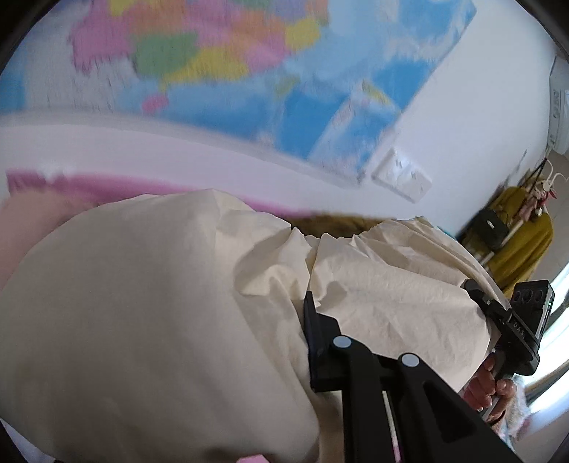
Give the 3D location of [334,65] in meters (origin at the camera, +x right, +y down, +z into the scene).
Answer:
(0.077, -0.266, 0.275)

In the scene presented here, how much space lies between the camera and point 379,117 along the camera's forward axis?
14.56 inches

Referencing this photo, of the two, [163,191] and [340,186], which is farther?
[340,186]

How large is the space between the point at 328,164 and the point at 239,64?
258 millimetres

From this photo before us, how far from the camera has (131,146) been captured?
0.270 m

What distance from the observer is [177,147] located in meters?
0.306

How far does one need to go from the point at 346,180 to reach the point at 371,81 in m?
0.226

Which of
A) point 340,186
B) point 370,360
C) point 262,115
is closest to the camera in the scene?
point 370,360

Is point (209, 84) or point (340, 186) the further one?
point (340, 186)

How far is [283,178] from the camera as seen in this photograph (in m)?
0.421

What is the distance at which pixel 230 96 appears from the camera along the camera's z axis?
0.913ft

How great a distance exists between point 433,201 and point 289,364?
783 millimetres

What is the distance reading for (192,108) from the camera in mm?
270

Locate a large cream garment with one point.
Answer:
[147, 303]

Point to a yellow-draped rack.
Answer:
[520,240]

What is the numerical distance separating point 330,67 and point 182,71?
0.725 ft

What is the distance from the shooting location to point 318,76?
287mm

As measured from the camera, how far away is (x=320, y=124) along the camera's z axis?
358 mm

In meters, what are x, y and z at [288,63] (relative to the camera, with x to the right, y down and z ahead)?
(0.005, -0.249, 0.260)
